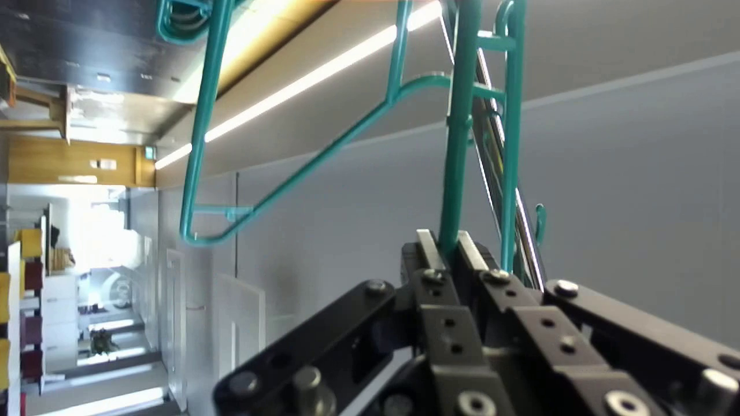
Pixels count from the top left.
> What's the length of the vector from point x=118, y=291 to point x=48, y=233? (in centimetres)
About 146.1 centimetres apart.
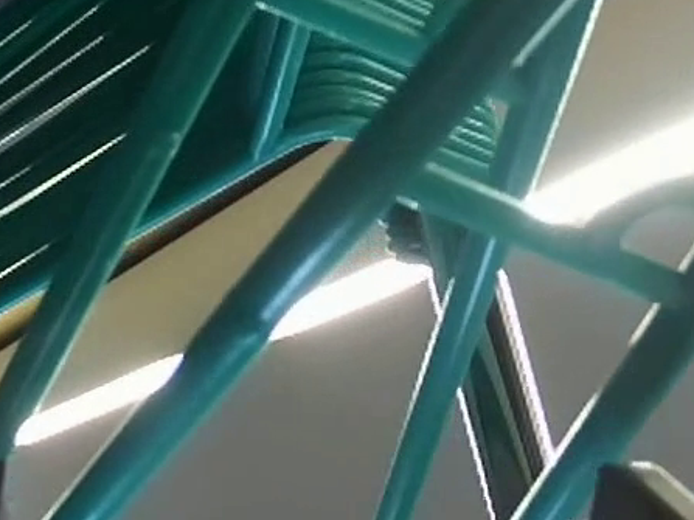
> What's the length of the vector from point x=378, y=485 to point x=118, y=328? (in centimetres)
About 138.3 centimetres apart.
